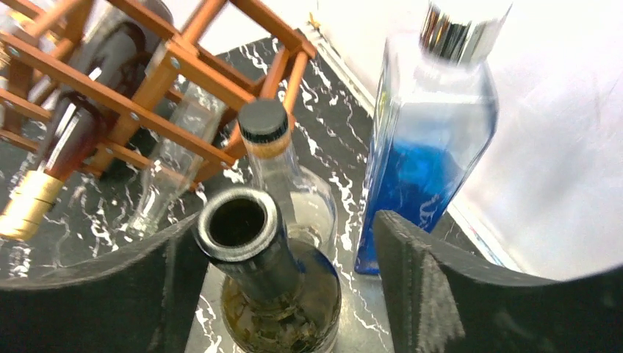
Input: Splitting the photo into two halves along a vertical line through the gripper, is the wine bottle at <115, 54> found in the left or right part?
Output: Left
Input: If the image gets a direction arrow showing which way the gripper must move to reach the wine bottle at <115, 54>, does it point right or left?
Output: Left
